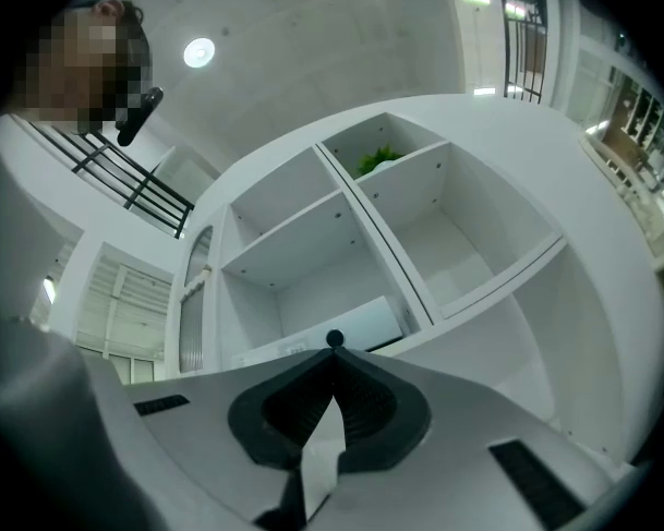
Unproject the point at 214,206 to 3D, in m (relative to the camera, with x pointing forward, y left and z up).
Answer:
(1.372, 1.153, 0.579)

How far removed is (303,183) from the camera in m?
0.59

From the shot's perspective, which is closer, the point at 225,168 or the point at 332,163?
the point at 332,163

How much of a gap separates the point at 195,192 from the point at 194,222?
75.82 inches

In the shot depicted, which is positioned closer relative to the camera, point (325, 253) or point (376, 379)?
point (376, 379)

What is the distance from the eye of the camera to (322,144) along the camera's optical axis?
46.4 centimetres

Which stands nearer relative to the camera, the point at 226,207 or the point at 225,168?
the point at 226,207

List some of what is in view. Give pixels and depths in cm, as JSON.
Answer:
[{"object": "pale box", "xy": [333, 322], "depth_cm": 22.4}]

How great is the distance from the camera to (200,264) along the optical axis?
1.552 feet

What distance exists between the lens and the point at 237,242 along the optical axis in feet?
1.71

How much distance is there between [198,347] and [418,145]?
0.82 meters

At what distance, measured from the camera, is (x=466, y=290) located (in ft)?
1.16

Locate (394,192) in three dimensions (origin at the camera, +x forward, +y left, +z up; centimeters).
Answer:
(36.6, -15.0, 17.7)

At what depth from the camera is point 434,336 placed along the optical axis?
0.17 metres

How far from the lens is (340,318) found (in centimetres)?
22.2

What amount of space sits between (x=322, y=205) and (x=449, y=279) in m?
0.38

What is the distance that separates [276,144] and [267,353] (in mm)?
1829

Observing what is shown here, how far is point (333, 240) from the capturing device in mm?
454
